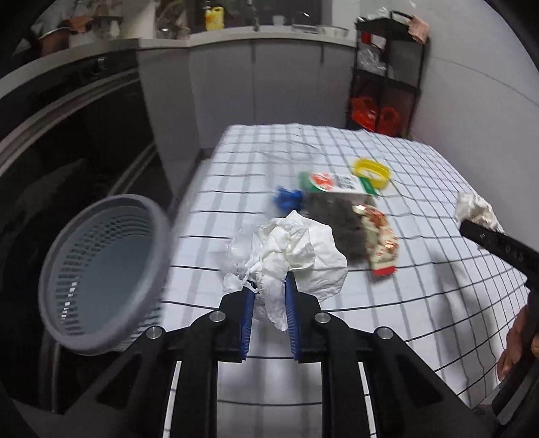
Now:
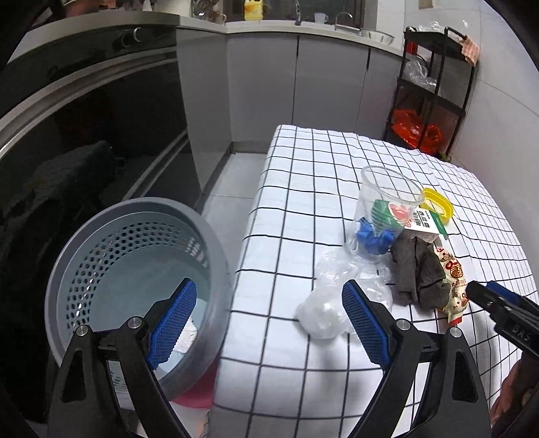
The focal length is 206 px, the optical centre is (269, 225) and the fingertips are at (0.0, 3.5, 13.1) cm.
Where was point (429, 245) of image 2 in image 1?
[345, 201]
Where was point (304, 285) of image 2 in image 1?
[228, 243]
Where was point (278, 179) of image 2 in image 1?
[218, 169]
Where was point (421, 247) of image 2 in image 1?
[338, 204]
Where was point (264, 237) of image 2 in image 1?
[201, 212]
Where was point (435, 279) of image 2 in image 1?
[349, 228]
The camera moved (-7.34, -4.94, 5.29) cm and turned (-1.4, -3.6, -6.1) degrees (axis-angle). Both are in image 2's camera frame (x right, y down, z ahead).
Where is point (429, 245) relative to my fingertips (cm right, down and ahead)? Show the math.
In image 1: (345, 201)
Lens distortion: too large to triangulate
Depth by eye ≈ 20.1 cm
Right of the camera ≈ 20.0 cm
Down from the camera ≈ 2.4 cm
Offset = (right, down, depth) - fingertips = (20.0, 2.4, 20.1) - (0.0, 3.5, 13.1) = (20.0, -1.1, 7.0) cm
Between the fingers? no
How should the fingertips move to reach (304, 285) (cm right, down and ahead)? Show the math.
In image 1: (228, 243)
Lens distortion: small
Corrected for the turn = (228, 243) rotated by (1.4, 3.6, 6.1) degrees = (240, 234)
Parallax in x = 240 - 304 = -64 px
Pixels from centre = 240 - 269 = -29 px
Depth = (focal length · move right - pixels from centre · move ahead) / parallax = (206 · (-7.34) - (-29) · 5.29) / (-64) = (-1512.04 - (-153.41)) / (-64) = -1358.63 / (-64) = 21.2 cm
Right of the camera ≈ 3.7 cm
Down from the camera ≈ 6.4 cm
Offset = (right, down, depth) - fingertips = (3.7, 6.4, 21.2) - (0.0, 3.5, 13.1) = (3.7, 2.9, 8.1) cm
Between the fingers? no
